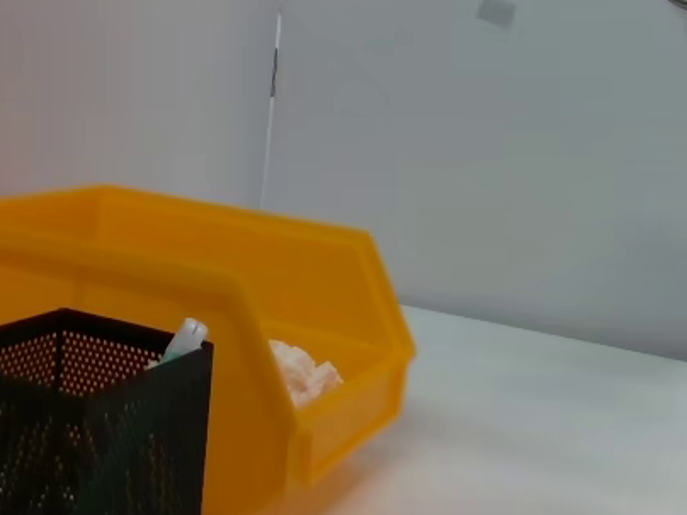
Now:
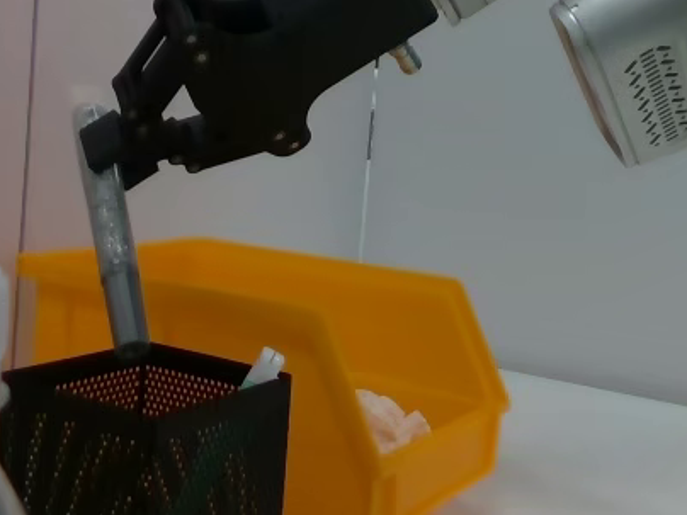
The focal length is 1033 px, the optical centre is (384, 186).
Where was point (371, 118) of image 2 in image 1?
[275, 56]
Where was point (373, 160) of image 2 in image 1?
[276, 97]
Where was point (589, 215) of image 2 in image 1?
[489, 155]
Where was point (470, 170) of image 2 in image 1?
[374, 109]
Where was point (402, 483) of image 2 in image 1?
[316, 436]
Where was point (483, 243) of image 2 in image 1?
[386, 182]
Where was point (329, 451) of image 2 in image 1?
[245, 407]
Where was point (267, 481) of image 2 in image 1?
[190, 448]
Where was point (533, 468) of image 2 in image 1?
[435, 405]
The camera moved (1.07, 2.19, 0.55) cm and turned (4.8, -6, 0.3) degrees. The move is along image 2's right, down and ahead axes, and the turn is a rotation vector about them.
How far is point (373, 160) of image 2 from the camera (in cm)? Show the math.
In image 1: (276, 97)
Lens distortion: small
Without the rotation = (276, 97) rotated by (-4.8, 6, -0.3) degrees = (385, 184)
Disparity in y = 184 − 160 = 24 px
Pixels from centre = 184 − 186 = -2 px
Depth = (focal length × move down − pixels from centre × move ahead) ÷ disparity = (1033 × 2.19 − (-2) × 0.55) ÷ 24 = (2262.27 − (-1.1)) ÷ 24 = 2263.37 ÷ 24 = 94.3 cm
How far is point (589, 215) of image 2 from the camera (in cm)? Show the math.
In image 1: (489, 155)
Lens distortion: small
Without the rotation = (489, 155) rotated by (-4.8, 6, -0.3) degrees = (600, 241)
Disparity in y = 241 − 215 = 26 px
Pixels from centre = 241 − 186 = 55 px
Depth = (focal length × move down − pixels from centre × move ahead) ÷ disparity = (1033 × 2.19 − 55 × 0.55) ÷ 26 = (2262.27 − 30.25) ÷ 26 = 2232.02 ÷ 26 = 85.8 cm
